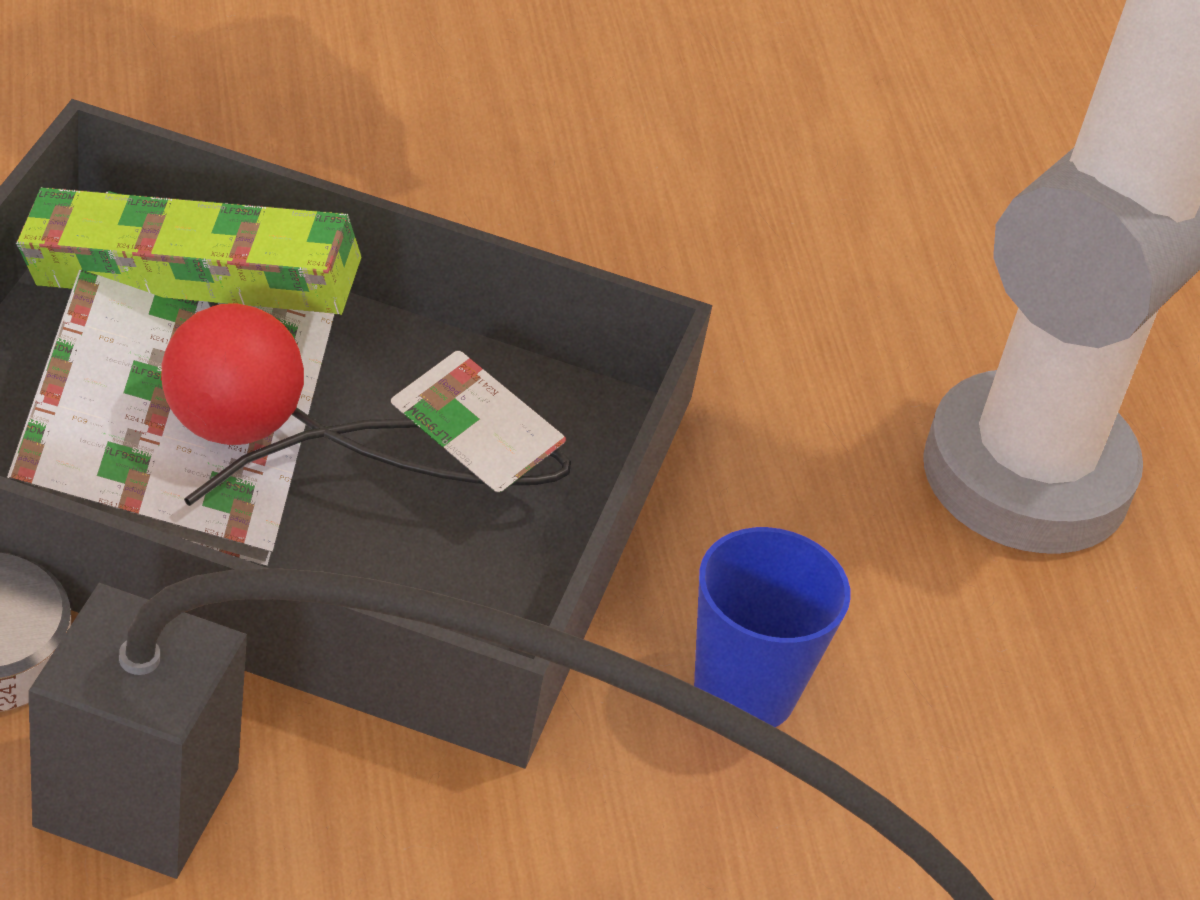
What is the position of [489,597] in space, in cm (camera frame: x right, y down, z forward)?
(-6.0, 8.0, 138.7)

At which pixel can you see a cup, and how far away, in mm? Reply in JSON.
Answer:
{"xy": [770, 603], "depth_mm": 1362}

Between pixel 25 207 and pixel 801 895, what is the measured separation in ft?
1.964

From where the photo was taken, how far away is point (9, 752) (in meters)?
1.276

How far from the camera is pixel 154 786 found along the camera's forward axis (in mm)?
1190

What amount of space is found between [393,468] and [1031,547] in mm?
365

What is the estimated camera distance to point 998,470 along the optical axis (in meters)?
1.465

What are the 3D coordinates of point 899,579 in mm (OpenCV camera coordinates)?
(168, 73, 1443)

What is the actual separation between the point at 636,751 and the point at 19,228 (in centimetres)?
47.9

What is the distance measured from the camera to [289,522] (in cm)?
140.5

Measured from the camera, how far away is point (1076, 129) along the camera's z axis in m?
1.765

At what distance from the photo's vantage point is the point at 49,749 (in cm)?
119.7

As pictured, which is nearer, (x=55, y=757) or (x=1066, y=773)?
(x=55, y=757)

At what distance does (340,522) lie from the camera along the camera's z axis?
4.628ft

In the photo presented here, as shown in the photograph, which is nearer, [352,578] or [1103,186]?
[352,578]

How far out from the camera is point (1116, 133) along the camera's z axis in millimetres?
1301

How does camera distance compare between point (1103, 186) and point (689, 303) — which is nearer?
point (1103, 186)

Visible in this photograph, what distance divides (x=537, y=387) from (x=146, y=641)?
39.7 centimetres
